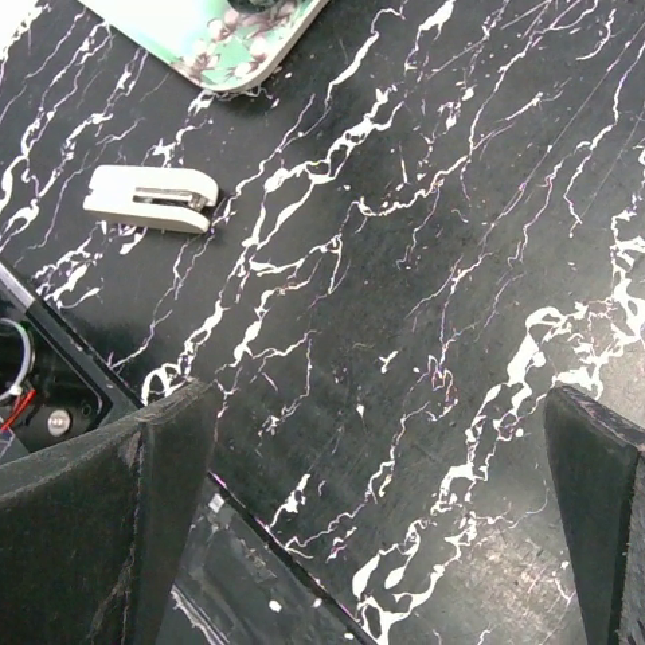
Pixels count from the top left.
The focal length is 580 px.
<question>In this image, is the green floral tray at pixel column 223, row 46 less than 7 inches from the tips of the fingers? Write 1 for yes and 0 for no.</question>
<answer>0</answer>
